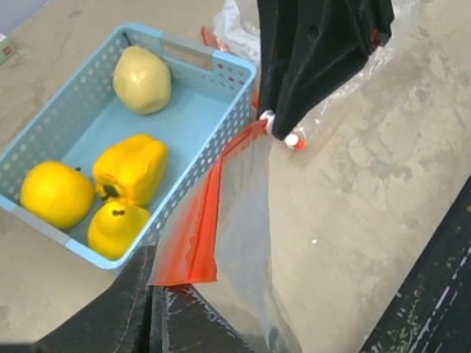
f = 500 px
1. I'm curious how wide the pale yellow fruit at (142,80) is. Give it in inches. Roughly is fine. Digits only.
3
2. Along the viewing direction, how far away is the pale yellow fruit at (142,80), in inches? Roughly is fine. Digits only.
25
3. Looking at this photo, what's the depth of the blue basket at (84,119), in inches? Roughly is fine. Digits only.
26
